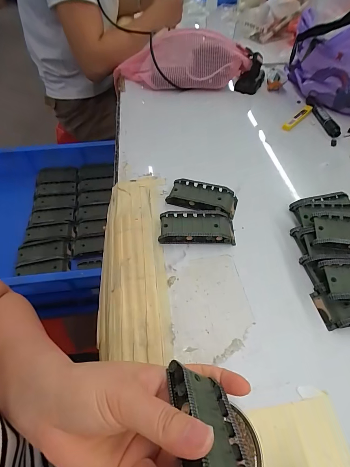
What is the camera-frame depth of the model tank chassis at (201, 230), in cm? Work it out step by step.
Edge pixels: (160, 226), (233, 228)
Actual span across the view ≈ 9.6 cm
Span in pixels = √((233 - 160)² + (228 - 226)²) = 73 px
Focal length ≈ 270 px
Depth = focal length × actual span / span in pixels = 270 × 9.6 / 73 = 35.5 cm
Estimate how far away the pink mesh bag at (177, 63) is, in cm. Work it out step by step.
Edge pixels: (118, 65), (258, 65)
Actual span across the view ≈ 32.3 cm
Span in pixels = 258 - 118 = 140 px
Depth = focal length × actual span / span in pixels = 270 × 32.3 / 140 = 62.3 cm
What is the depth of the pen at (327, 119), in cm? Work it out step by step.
Edge pixels: (312, 105), (338, 136)
Actual span across the view ≈ 8.1 cm
Span in pixels = √((338 - 312)² + (136 - 105)²) = 40 px
Depth = focal length × actual span / span in pixels = 270 × 8.1 / 40 = 54.7 cm
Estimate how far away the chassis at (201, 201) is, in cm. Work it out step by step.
Edge pixels: (171, 189), (236, 204)
Actual span across the view ≈ 9.7 cm
Span in pixels = √((236 - 171)² + (204 - 189)²) = 67 px
Depth = focal length × actual span / span in pixels = 270 × 9.7 / 67 = 39.1 cm
